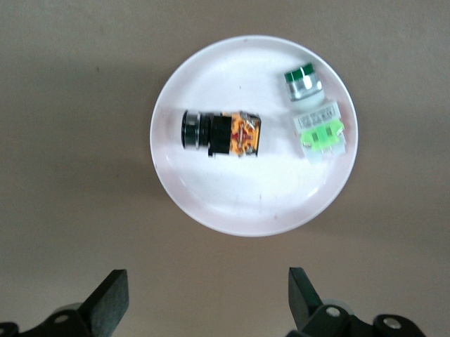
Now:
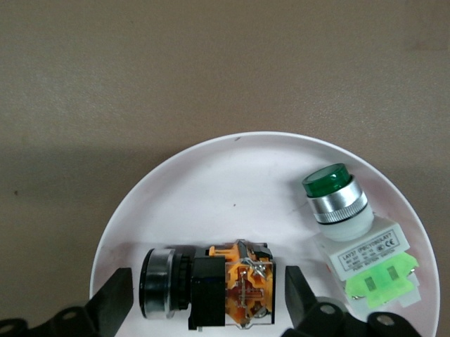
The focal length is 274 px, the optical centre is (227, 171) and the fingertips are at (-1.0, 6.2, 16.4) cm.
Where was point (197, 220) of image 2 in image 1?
[216, 96]
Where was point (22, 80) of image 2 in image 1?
out of view
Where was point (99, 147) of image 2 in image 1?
[152, 40]
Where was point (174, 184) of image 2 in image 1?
[202, 70]
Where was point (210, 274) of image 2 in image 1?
[222, 124]
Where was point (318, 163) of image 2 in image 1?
[297, 62]
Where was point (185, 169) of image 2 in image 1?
[210, 60]
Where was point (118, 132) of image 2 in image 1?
[165, 30]
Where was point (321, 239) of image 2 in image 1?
[292, 112]
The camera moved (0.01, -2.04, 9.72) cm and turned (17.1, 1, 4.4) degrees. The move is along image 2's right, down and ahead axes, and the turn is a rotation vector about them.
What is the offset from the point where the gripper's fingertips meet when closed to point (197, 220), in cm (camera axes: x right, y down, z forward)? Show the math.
In image 1: (216, 96)
Lens distortion: small
With the camera's turn undone = (216, 96) rotated by (-17.1, -1, -4.4) degrees = (209, 181)
Disparity in y = 181 - 220 = -39 px
Pixels from centre = 181 - 171 = 10 px
Depth = (focal length * move down - pixels from centre * move ahead) / disparity = (274 * (-2.04) - 10 * 9.72) / (-39) = (-558.96 - 97.2) / (-39) = -656.16 / (-39) = 16.8 cm
Right of the camera = (x - centre x) * depth / focal length = (197 - 227) * 16.8 / 274 = -1.8 cm
Down from the camera = (y - centre y) * depth / focal length = (220 - 171) * 16.8 / 274 = 3.0 cm
Offset = (right, down, depth) - fingertips = (-1.8, 3.0, 16.8) - (-1.0, 6.2, 16.4) = (-0.8, -3.2, 0.4) cm
Between the fingers? no
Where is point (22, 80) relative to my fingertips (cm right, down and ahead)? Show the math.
In image 1: out of view, so can't triangulate
Depth by eye ≈ 15.5 cm
Right of the camera ≈ -11.8 cm
Down from the camera ≈ -5.2 cm
Offset = (right, down, depth) - fingertips = (-11.8, -5.2, 15.5) - (-1.0, 6.2, 16.4) = (-10.8, -11.4, -0.9) cm
Between the fingers? no
